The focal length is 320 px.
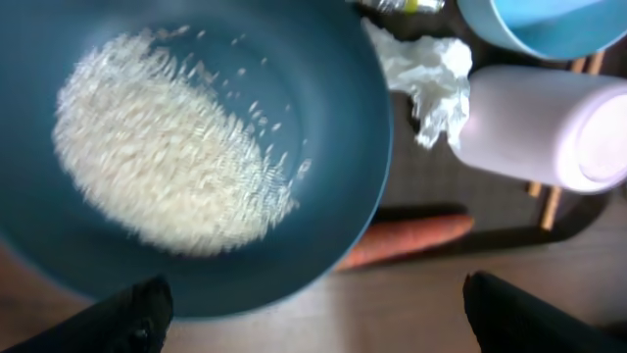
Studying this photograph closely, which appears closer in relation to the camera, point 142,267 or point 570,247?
point 142,267

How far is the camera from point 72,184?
17.9cm

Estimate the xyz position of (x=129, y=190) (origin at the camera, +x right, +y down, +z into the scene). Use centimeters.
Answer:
(-11.1, 0.8, 18.8)

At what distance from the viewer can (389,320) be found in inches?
10.69

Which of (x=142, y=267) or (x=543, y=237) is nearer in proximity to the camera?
(x=142, y=267)

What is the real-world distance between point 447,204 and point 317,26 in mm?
162

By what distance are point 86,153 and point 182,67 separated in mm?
73

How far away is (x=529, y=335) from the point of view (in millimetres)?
64

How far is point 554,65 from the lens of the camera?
0.226 meters

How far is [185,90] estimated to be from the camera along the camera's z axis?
0.605ft

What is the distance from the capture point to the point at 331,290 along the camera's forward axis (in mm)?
251

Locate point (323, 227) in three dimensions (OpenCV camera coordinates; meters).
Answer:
(0.005, 0.033, 0.208)

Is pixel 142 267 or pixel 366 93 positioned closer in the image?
pixel 366 93

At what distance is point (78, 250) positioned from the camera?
0.175 metres

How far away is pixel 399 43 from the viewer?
188 mm

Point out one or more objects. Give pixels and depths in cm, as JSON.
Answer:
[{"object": "orange carrot", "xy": [407, 240], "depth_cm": 23.1}, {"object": "dark-blue plate", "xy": [333, 89], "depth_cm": 19.0}]

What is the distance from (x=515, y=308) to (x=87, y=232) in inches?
8.22

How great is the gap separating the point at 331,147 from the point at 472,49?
0.381 ft
